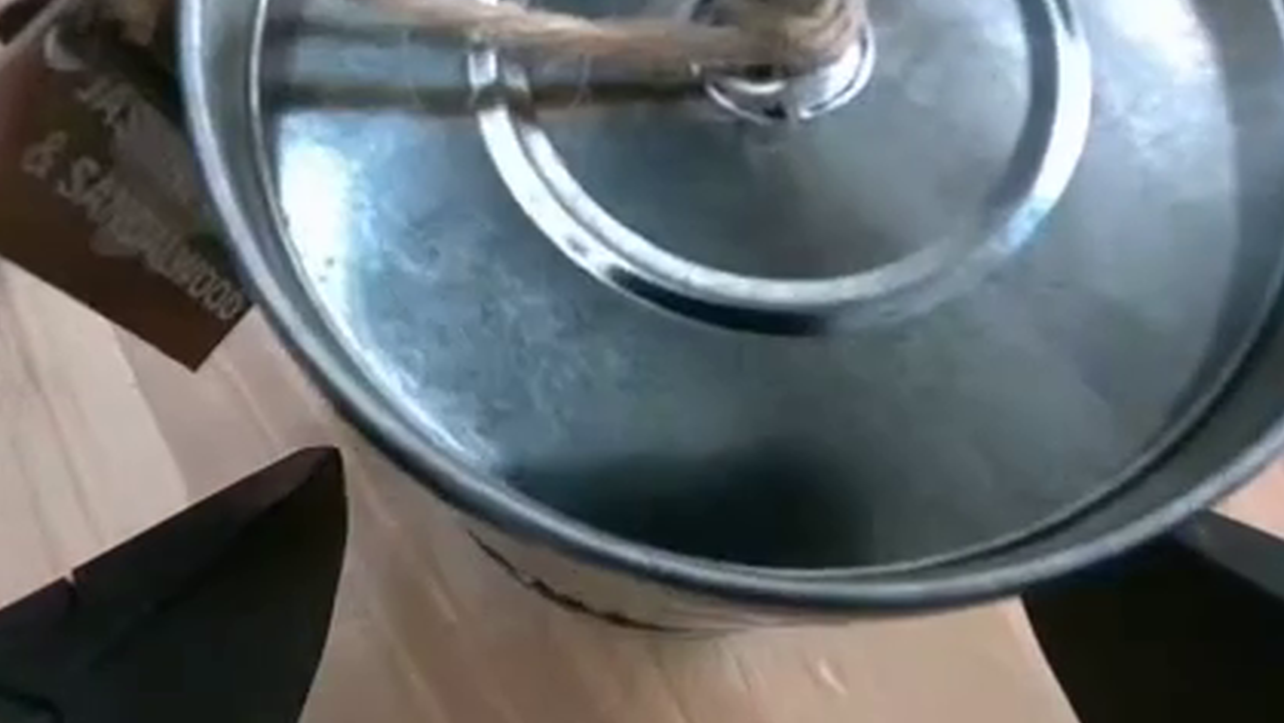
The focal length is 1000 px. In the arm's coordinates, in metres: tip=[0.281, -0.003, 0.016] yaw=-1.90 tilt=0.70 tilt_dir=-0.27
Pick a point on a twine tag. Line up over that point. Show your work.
Twine tag: at (59, 176)
Spot straight below the gripper: (695, 481)
Error right in the picture ~ -0.051 m
Error up in the picture ~ 0.016 m
Picture right, in the arm's axes = (cos(yaw), sin(yaw)) = (cos(-1.90), sin(-1.90)) = (-0.323, -0.946)
Picture up, in the arm's axes = (-sin(yaw), cos(yaw)) = (0.946, -0.323)
Move = error right * picture right + error up * picture up = -0.051 * (-0.323, -0.946) + 0.016 * (0.946, -0.323) = (0.032, 0.043) m
Target = tip + move = (0.281, -0.003) + (0.032, 0.043) = (0.313, 0.040) m
Length of the move = sqrt(0.032**2 + 0.043**2) = 0.054 m
Lined up before moving (within 0.02 m)? 0.054 >= 0.02, so no
